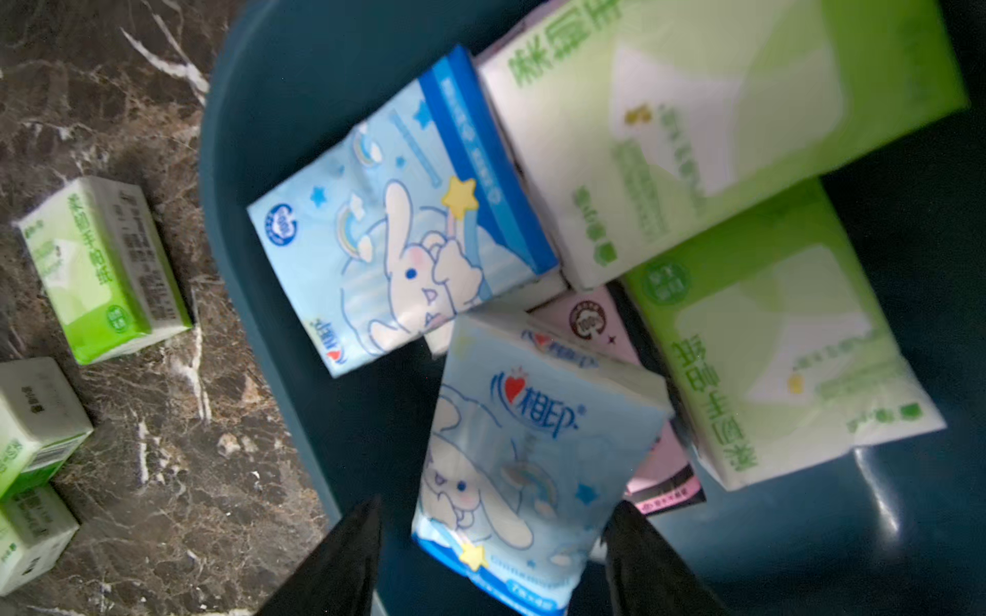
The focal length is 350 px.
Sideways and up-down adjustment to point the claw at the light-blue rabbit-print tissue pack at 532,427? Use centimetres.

1.0 right and 2.9 up

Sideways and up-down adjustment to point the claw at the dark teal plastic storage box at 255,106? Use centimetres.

6.1 left and 9.3 up

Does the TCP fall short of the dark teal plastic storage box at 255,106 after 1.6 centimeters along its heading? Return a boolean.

true

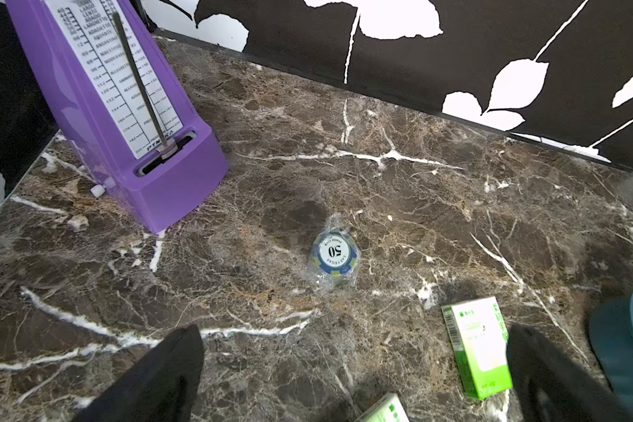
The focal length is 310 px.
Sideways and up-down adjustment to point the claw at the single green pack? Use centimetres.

11.0 right and 17.5 down

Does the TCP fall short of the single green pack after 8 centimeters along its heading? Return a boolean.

true

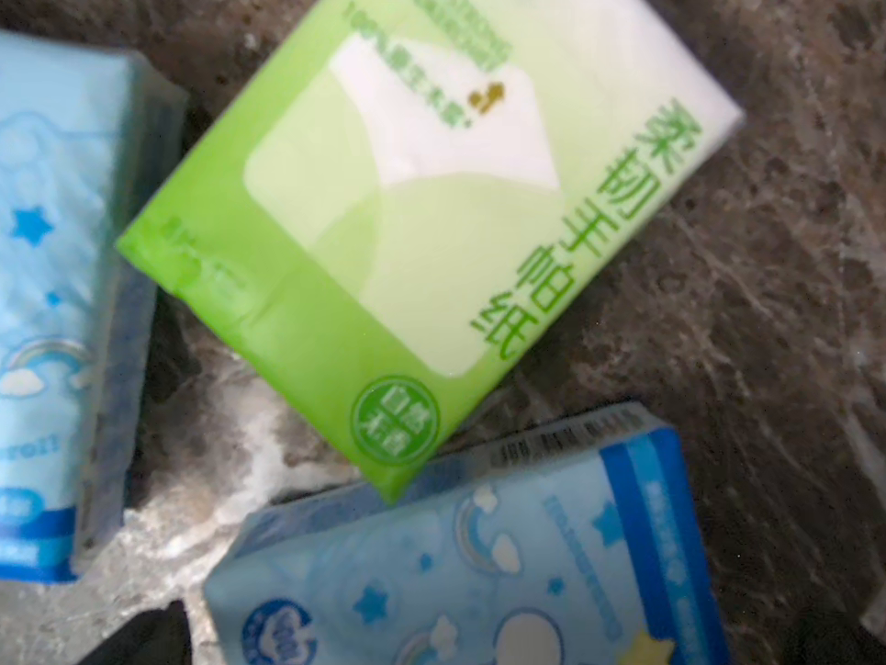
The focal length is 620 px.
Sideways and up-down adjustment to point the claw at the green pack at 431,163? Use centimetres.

0.7 left and 6.4 up

